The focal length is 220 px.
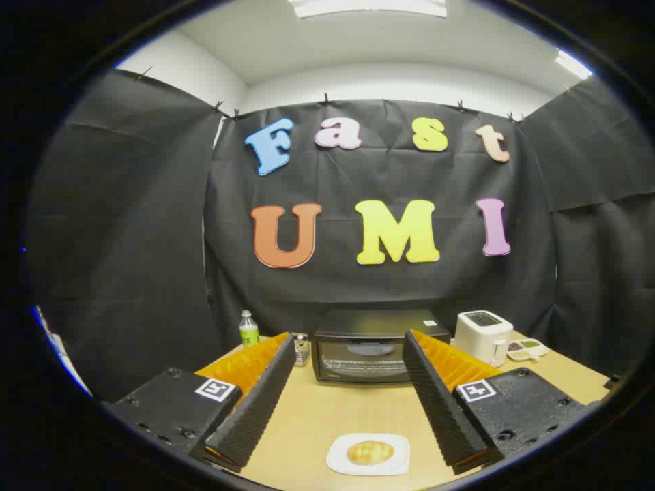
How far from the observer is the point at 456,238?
84.4cm

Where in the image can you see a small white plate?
(336, 458)

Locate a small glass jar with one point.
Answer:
(301, 348)

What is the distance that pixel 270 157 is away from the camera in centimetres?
104.1

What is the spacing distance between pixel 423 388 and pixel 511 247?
1.066m

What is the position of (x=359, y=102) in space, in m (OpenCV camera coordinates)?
(0.149, -0.930, 1.005)

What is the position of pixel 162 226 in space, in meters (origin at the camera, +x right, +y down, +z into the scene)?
(-0.690, -0.097, 0.739)

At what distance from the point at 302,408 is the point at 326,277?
594mm

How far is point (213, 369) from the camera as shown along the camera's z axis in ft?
0.277

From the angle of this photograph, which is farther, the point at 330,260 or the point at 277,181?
the point at 277,181

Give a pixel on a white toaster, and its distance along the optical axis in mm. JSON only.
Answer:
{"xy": [484, 335], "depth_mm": 425}

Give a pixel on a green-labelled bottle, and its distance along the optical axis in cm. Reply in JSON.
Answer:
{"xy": [248, 329], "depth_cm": 62.3}

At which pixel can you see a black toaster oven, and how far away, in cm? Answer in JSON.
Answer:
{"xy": [368, 344], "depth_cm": 45.5}

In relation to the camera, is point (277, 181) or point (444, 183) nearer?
point (444, 183)

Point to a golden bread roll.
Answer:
[370, 452]

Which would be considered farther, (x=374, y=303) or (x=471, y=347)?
(x=374, y=303)

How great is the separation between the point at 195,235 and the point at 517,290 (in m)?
1.534

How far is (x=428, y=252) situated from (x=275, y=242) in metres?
0.654

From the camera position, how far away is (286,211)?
0.989m

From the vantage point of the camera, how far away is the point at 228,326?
0.949 m

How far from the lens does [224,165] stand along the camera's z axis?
1.012 metres

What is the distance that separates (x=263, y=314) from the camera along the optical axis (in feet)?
3.002

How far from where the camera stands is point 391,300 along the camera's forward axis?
826 mm
